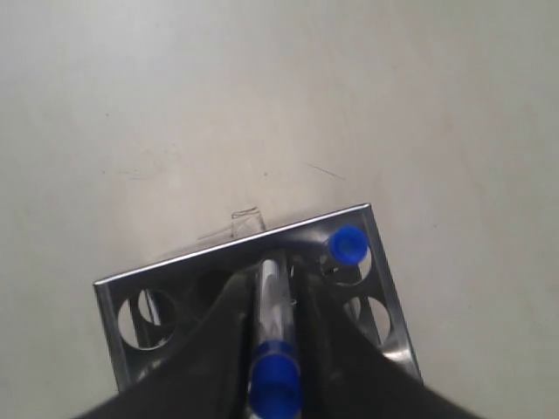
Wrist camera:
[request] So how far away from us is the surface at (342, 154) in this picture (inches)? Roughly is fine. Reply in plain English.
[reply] In camera coordinates, the surface at (342, 154) has a depth of 10 in.
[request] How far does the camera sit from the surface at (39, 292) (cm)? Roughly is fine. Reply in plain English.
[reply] The surface at (39, 292) appears at a camera distance of 23 cm.
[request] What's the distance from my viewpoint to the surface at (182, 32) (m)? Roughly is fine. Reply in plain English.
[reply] The surface at (182, 32) appears at a camera distance of 0.26 m.
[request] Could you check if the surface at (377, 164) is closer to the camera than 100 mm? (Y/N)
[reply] N.
